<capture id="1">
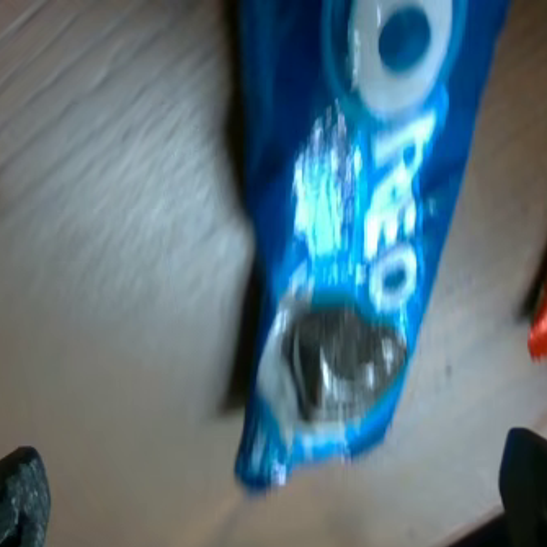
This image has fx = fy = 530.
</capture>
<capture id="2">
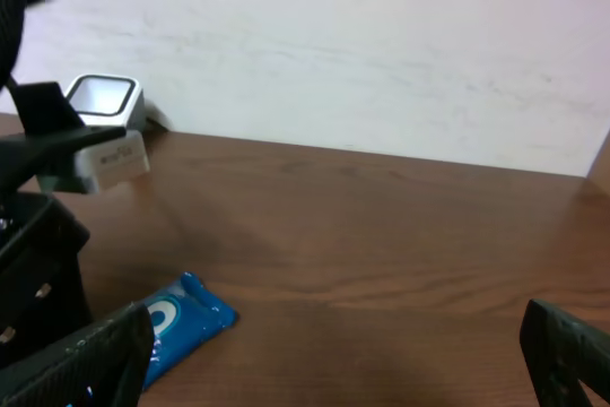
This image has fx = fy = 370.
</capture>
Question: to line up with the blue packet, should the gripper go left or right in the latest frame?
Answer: left

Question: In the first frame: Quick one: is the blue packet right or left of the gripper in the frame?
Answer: right

